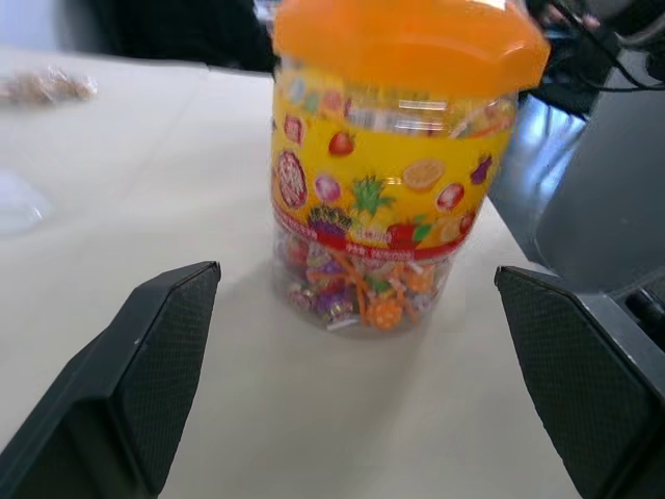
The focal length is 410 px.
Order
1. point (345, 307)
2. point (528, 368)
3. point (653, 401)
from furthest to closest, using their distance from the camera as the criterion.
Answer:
point (345, 307) > point (528, 368) > point (653, 401)

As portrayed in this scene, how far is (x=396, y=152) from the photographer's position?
6.38 inches

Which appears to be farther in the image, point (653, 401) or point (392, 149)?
point (392, 149)

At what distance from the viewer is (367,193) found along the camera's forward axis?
17.5cm

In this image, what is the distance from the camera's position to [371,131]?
15.9 centimetres

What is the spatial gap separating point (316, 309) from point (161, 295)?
18.0 cm

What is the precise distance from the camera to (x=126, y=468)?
62mm

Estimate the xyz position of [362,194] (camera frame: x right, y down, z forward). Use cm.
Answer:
(1.3, -2.4, 17.6)

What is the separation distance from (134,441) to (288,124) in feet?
0.476

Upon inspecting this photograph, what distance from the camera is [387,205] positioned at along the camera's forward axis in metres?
0.177

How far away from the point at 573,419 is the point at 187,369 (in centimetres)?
7.1

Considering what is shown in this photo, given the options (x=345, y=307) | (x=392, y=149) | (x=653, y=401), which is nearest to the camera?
(x=653, y=401)

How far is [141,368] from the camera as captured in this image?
0.201 ft

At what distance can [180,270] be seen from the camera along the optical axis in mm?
91

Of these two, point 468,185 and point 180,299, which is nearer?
point 180,299

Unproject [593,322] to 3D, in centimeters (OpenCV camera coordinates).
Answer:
(4.4, 1.2, 6.8)

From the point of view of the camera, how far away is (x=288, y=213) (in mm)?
205

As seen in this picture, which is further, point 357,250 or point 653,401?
point 357,250

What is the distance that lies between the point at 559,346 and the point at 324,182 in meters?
0.123

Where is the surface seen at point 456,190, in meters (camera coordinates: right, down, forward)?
(0.055, -0.026, 0.179)

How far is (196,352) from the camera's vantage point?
3.32 inches
